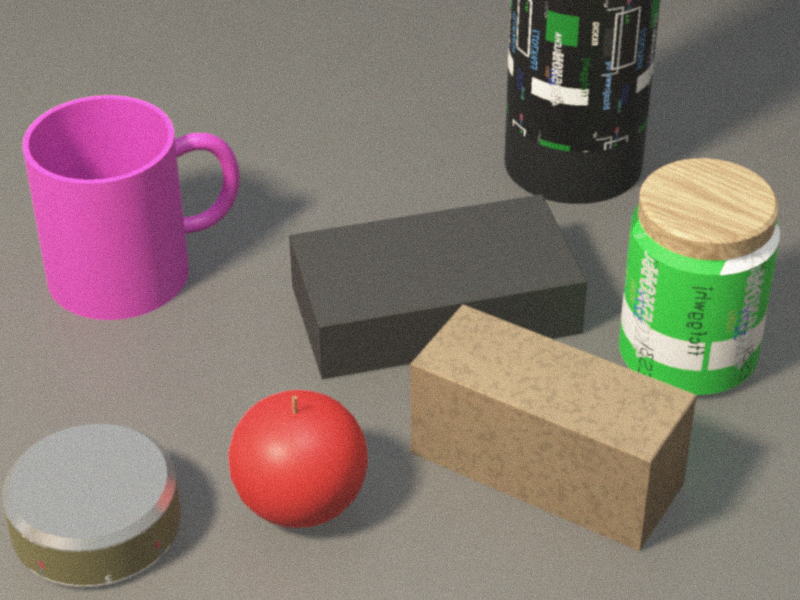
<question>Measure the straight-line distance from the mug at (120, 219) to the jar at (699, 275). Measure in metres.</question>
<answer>0.314</answer>
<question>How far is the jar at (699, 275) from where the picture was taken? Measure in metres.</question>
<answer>0.893</answer>
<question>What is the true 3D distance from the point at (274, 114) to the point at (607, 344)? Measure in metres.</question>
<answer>0.302</answer>
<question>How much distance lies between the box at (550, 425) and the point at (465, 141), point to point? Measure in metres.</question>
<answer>0.328</answer>
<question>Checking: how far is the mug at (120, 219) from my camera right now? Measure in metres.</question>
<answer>0.960</answer>
